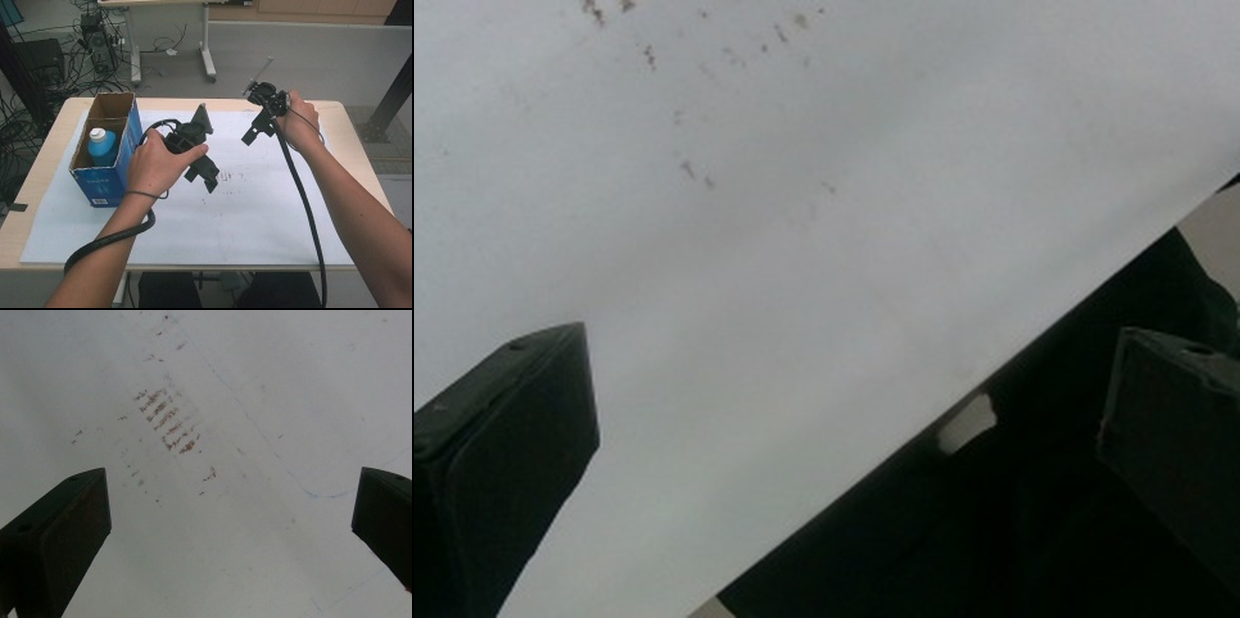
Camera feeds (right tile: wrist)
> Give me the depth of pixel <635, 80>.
214 mm
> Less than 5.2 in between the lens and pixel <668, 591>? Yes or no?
no
